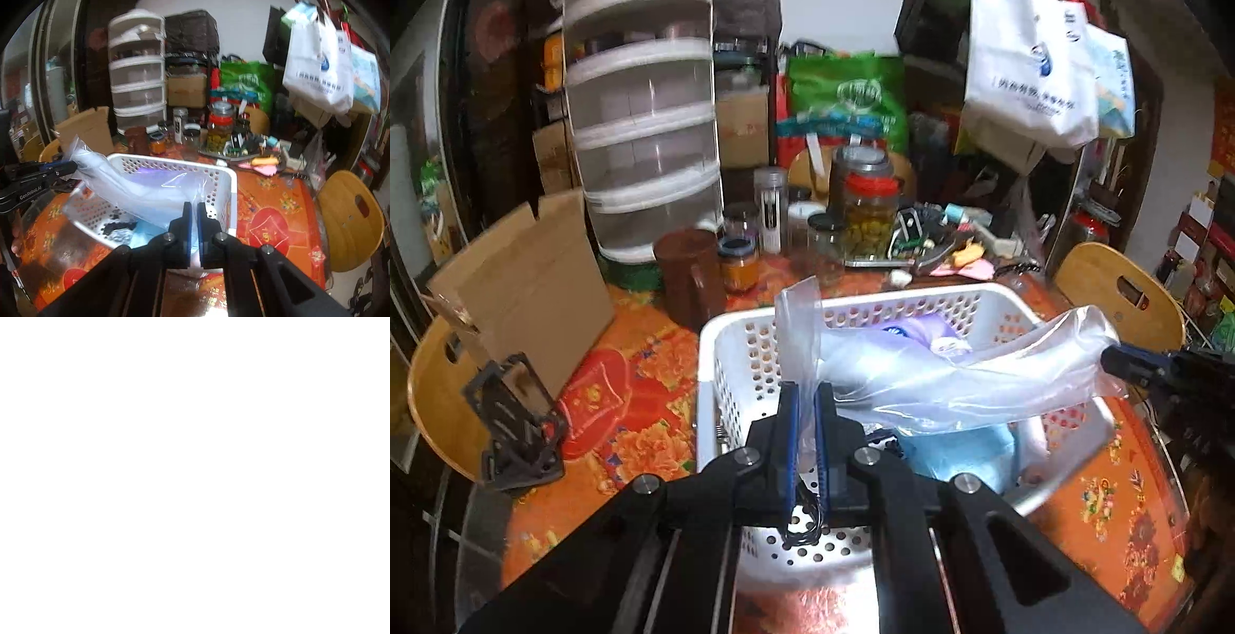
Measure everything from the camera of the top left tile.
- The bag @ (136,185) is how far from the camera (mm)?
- Roughly 159 mm
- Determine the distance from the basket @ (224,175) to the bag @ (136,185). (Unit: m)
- Roughly 0.190 m
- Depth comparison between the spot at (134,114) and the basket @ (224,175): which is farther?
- The spot at (134,114)
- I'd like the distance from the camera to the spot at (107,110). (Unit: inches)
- Roughly 19.1 in
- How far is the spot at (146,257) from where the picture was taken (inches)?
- Roughly 2.4 in
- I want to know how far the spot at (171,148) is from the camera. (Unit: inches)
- Roughly 24.1 in
